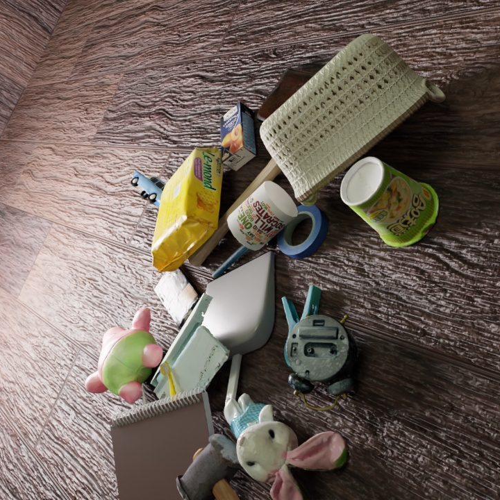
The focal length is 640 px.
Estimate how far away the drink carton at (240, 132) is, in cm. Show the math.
Opposite edges: (237, 102), (241, 167)
True size parallel to the image plane ≈ 12.9 cm
Size in pixels = sqrt((241 - 237)^2 + (167 - 102)^2) = 65 px
Depth = focal length * true size / size in pixels = 640 * 12.9 / 65 = 127.0 cm
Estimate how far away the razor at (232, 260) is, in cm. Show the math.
Opposite edges: (212, 279), (246, 247)
True size parallel to the image plane ≈ 8.1 cm
Size in pixels = sqrt((246 - 212)^2 + (279 - 247)^2) = 47 px
Depth = focal length * true size / size in pixels = 640 * 8.1 / 47 = 110.3 cm
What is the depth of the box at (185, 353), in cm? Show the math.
Opposite edges: (211, 297), (153, 392)
True size parallel to the image plane ≈ 18.3 cm
Size in pixels = sqrt((211 - 153)^2 + (392 - 297)^2) = 111 px
Depth = focal length * true size / size in pixels = 640 * 18.3 / 111 = 105.5 cm
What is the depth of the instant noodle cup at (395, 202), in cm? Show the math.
Opposite edges: (354, 163), (426, 234)
True size parallel to the image plane ≈ 13.5 cm
Size in pixels = sqrt((426 - 354)^2 + (234 - 163)^2) = 101 px
Depth = focal length * true size / size in pixels = 640 * 13.5 / 101 = 85.5 cm
